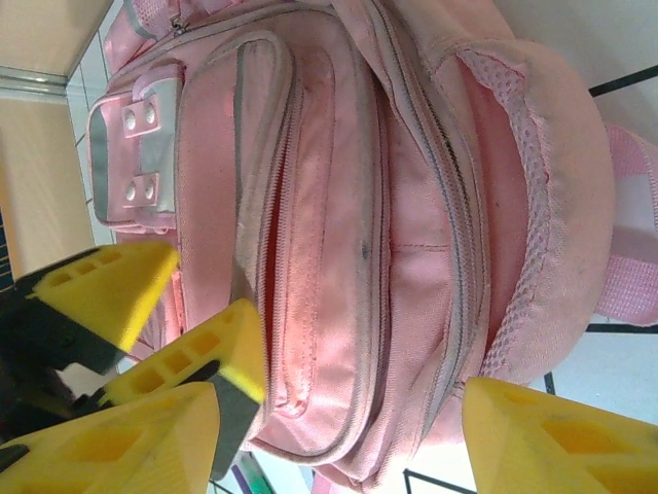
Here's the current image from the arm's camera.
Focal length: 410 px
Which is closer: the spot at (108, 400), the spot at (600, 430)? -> The spot at (600, 430).
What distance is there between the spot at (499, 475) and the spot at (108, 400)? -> Approx. 12.6 cm.
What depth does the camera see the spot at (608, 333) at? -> Approx. 17.6 cm.
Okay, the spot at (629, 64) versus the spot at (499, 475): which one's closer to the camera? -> The spot at (499, 475).
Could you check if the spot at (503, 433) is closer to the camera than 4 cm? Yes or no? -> No.
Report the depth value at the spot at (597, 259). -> Approx. 13.8 cm.
